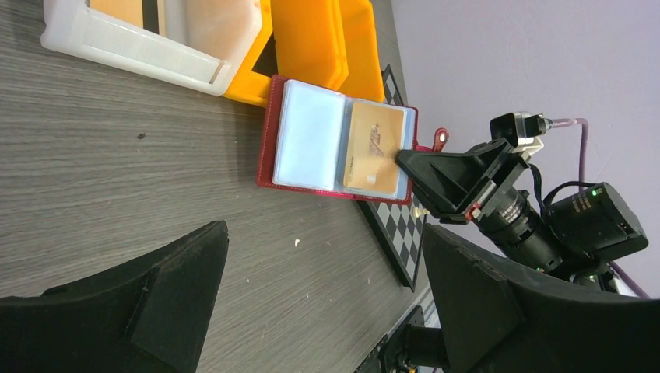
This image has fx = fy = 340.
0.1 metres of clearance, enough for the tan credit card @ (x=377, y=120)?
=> Yes
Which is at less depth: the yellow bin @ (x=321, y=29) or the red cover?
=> Closer: the red cover
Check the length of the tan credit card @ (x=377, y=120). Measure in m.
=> It's 0.086 metres long.
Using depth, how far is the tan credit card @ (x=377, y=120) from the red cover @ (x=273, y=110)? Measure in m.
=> ~0.102 metres
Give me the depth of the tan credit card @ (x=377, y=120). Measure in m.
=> Maybe 0.333 metres.
